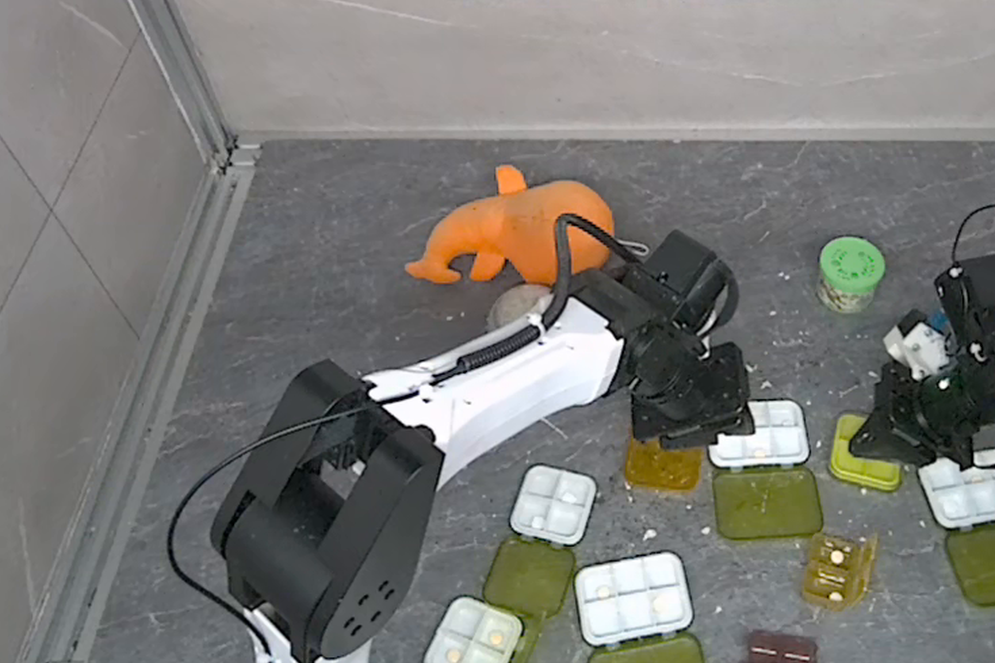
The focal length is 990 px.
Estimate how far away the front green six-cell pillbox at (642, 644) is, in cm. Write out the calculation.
Real size ~ 9.0 cm
Endpoints: (591, 655), (694, 632)
Size in the image = sqrt((694 - 591)**2 + (655 - 632)**2) = 106 px
Depth = focal length * real size / size in the image = 990 * 9.0 / 106 = 84.1 cm
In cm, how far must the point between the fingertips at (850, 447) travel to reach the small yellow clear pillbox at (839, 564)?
11.0
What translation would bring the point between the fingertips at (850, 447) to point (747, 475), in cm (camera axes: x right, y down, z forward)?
-9.8, 2.8, 0.2
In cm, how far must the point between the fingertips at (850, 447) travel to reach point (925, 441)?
10.4
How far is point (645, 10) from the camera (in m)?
1.13
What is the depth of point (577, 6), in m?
1.13
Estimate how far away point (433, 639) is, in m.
0.84
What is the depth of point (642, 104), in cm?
123.0
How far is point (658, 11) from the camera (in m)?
1.13
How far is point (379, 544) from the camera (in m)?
0.48
